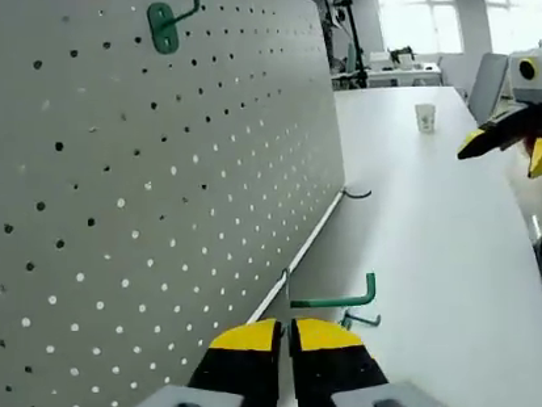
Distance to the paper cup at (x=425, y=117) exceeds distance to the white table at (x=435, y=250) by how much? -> 40.1 centimetres
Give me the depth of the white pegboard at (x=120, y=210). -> 16.7 centimetres
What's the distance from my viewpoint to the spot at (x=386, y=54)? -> 333.3 centimetres
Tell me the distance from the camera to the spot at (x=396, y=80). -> 329.6 centimetres
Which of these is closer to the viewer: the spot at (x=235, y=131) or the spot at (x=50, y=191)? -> the spot at (x=50, y=191)
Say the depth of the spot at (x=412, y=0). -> 374.6 centimetres
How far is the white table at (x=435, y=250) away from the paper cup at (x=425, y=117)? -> 58.0 centimetres
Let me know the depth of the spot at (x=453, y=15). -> 349.6 centimetres
